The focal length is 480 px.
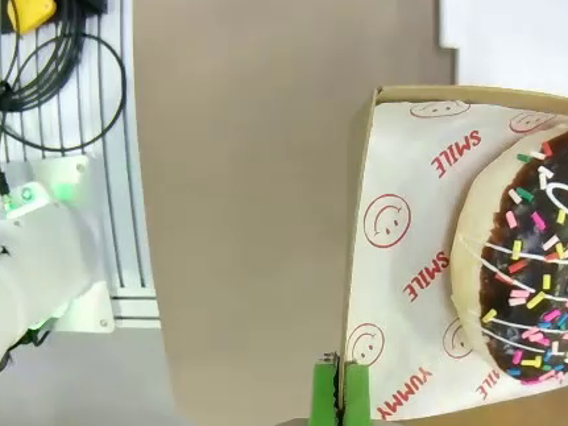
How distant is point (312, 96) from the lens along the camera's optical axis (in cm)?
36.1

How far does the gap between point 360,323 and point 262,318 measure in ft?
0.868

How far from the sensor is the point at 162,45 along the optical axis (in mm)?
360

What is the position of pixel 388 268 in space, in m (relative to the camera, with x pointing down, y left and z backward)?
(0.018, -0.035, -0.159)

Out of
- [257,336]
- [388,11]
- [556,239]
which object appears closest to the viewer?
[556,239]

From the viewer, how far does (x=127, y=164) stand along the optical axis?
0.526m

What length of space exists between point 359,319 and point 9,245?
1.350 feet

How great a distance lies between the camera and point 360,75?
354mm

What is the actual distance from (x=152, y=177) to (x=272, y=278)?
0.434 ft

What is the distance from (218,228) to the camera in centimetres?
39.7

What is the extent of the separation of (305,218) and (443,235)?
233mm

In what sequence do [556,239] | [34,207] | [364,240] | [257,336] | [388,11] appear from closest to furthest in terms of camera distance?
[556,239] → [364,240] → [388,11] → [257,336] → [34,207]

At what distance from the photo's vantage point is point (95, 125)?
50.6cm

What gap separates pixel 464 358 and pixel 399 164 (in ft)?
0.280

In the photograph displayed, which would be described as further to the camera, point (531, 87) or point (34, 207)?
point (34, 207)

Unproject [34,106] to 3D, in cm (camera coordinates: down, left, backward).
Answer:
(-12.8, 28.6, -49.7)

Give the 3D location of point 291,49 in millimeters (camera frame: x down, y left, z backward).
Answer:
(-125, -5, -353)

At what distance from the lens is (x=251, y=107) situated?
36.8cm

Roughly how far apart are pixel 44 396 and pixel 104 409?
229 millimetres

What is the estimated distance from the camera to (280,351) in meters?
0.424

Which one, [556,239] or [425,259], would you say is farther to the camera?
[425,259]

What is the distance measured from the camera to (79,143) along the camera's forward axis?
1.674ft
